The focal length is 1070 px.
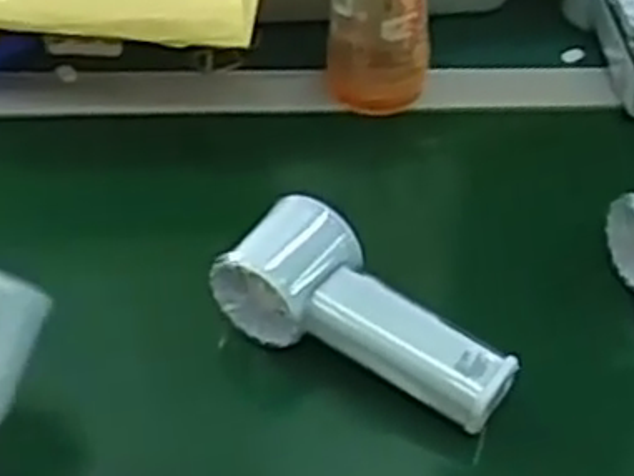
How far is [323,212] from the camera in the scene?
1.752 ft

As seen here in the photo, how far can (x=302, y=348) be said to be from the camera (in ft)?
1.785

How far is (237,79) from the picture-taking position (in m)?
0.721

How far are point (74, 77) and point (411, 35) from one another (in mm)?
224

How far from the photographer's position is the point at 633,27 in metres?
0.684

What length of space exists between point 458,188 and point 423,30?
20.52 inches

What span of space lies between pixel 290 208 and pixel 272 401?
0.106 metres

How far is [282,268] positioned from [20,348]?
122 mm

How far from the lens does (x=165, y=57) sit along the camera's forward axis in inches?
28.69

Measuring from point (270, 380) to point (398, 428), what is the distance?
7.6 cm

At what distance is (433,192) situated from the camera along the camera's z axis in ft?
3.882

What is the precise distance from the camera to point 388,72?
2.168 ft

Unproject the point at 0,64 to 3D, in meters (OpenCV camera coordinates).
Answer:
(-0.201, -0.111, 0.713)

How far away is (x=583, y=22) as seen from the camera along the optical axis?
0.736 meters

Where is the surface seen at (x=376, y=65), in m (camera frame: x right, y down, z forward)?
(0.037, -0.106, 0.657)

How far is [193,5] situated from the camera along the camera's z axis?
60.8cm

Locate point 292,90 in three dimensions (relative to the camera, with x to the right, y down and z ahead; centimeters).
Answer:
(-1.6, -9.7, 71.4)
